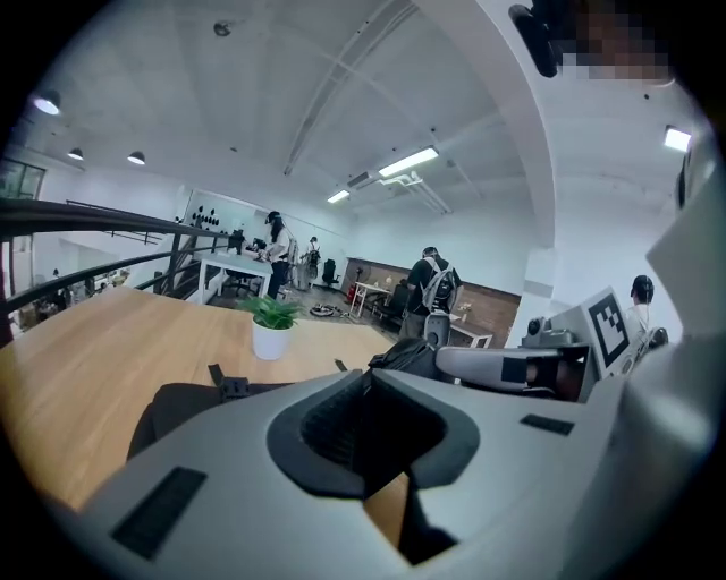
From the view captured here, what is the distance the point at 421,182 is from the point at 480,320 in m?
2.497

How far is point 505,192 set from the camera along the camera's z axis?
219.5cm

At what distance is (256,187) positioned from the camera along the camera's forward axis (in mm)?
4481

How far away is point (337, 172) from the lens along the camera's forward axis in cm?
407.3

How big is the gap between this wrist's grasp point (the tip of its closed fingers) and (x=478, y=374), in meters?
0.086

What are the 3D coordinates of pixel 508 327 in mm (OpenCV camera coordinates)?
(2191, 611, 2089)

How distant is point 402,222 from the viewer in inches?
168.44

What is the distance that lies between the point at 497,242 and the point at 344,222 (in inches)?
206.01

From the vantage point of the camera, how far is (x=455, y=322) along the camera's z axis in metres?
2.389

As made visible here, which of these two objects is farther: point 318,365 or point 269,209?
point 269,209

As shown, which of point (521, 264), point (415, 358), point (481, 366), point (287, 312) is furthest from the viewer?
point (521, 264)

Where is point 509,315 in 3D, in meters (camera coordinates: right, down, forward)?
(2.217, 0.424, 2.110)

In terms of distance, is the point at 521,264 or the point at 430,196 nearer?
the point at 521,264

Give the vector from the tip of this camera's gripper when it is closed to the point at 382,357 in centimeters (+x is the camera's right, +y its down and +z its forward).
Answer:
(3.1, 8.8, 22.0)

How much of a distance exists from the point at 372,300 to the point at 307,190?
4317 millimetres

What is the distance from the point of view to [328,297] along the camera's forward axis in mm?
4934

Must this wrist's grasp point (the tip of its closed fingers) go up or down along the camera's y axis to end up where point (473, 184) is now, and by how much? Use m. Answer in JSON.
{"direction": "up", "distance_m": 1.922}

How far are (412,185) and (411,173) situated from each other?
29.5 centimetres

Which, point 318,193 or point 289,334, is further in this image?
point 318,193

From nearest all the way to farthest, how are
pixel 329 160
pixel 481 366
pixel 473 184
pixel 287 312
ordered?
pixel 481 366 < pixel 287 312 < pixel 473 184 < pixel 329 160

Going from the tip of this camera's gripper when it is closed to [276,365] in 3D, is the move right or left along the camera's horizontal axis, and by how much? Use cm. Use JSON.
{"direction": "left", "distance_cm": 22.8}

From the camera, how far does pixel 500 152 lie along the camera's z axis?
5.316ft

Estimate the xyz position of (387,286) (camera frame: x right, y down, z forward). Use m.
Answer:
(0.605, -0.041, 4.290)

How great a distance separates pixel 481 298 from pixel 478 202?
183.7cm

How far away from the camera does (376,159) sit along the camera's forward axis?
10.212 ft

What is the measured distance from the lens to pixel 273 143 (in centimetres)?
331.0

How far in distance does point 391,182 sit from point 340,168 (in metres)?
1.857
